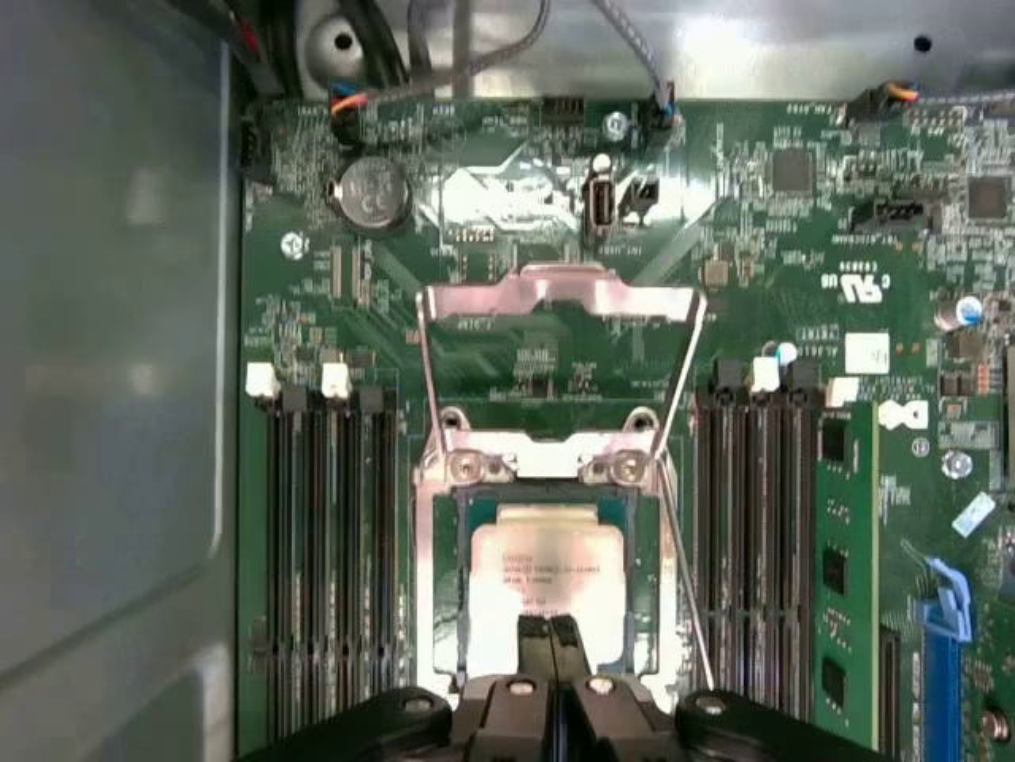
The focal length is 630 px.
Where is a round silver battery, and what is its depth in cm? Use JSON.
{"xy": [368, 194], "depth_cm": 18.0}
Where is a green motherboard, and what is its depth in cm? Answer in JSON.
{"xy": [762, 238], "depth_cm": 18.5}
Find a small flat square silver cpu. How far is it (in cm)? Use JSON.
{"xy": [540, 573], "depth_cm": 17.6}
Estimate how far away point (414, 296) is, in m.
0.185
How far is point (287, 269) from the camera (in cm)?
18.6
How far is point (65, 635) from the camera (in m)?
0.118
